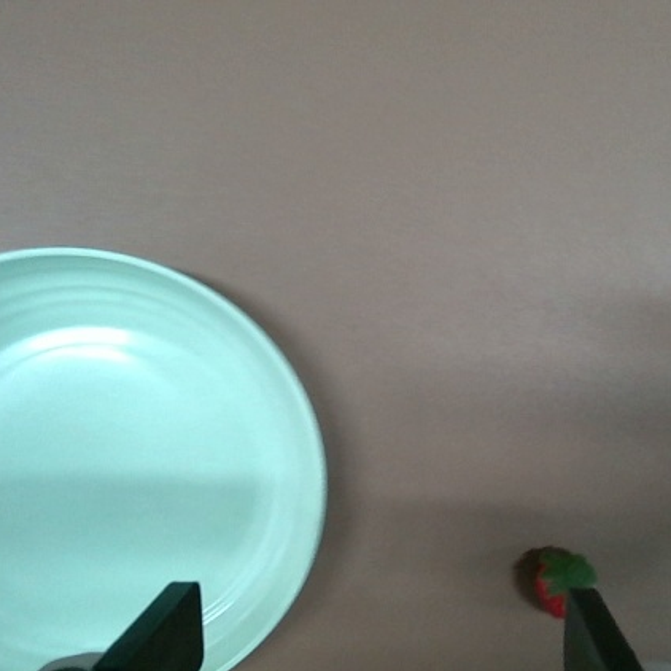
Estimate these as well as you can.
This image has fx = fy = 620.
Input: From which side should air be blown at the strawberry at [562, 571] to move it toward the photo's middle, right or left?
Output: right
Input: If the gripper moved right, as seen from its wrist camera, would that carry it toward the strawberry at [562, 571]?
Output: yes
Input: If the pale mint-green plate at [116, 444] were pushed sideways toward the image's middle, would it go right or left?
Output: right
